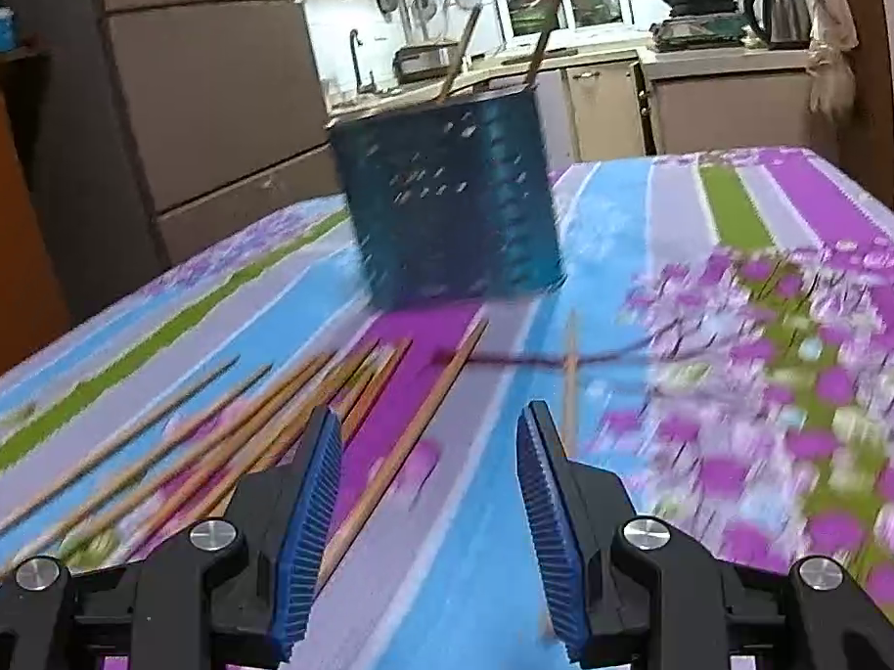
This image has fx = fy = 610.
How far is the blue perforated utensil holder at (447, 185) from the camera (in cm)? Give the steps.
Real size ≈ 13.9 cm
Opposite edges: (353, 221), (548, 184)
Apparent size = √((548 - 353)² + (221 - 184)²) = 198 px
Distance from the camera = focal length · real size / apparent size = 610 · 13.9 / 198 = 42.8 cm
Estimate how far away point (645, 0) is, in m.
3.02
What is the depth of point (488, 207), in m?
0.40
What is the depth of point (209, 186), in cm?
103.5
